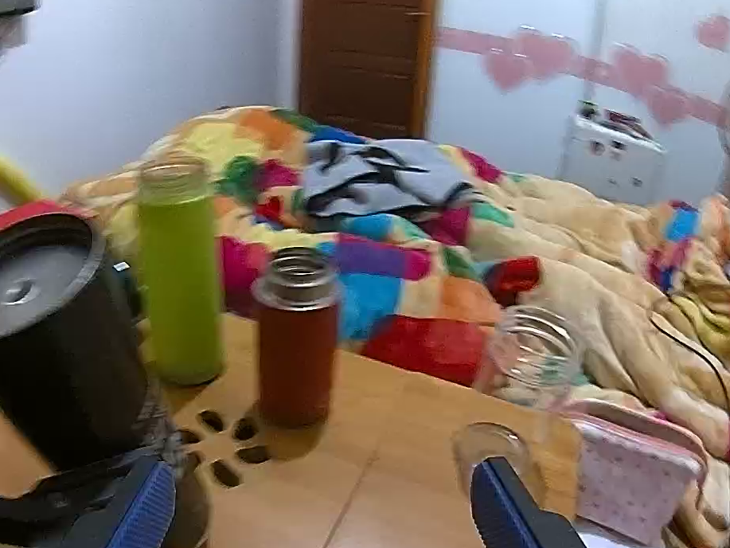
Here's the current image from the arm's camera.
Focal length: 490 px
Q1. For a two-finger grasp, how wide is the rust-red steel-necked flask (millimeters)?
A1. About 56mm.

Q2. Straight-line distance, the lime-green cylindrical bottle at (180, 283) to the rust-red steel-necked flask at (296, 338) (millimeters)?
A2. About 99mm.

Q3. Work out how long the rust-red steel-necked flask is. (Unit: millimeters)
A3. About 140mm.

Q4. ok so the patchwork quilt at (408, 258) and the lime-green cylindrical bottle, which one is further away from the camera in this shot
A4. The patchwork quilt.

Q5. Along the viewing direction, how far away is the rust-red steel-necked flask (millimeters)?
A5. About 328mm.

